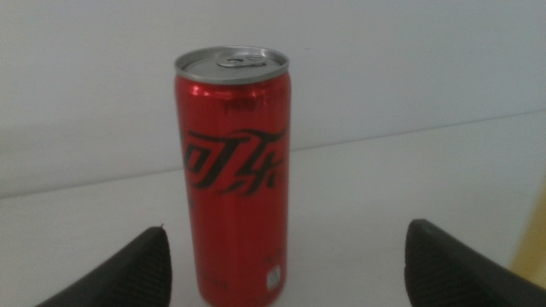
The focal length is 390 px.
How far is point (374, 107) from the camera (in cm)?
43.8
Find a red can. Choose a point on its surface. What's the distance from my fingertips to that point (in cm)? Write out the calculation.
Where the fingertips would meet: pixel (286, 254), depth ≈ 11.9 cm
Red can: pixel (232, 82), depth ≈ 16.3 cm
Forward = object depth - fingertip depth = 16.3 - 11.9 = 4.4 cm
Right of the fingertips ≈ -2.1 cm
Down from the fingertips ≈ -6.1 cm
Total distance = √(forward² + right² + down²) = √(4.4² + (-2.1)² + (-6.1)²) = 7.8 cm
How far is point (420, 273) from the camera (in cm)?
10.7
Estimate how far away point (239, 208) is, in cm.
18.7
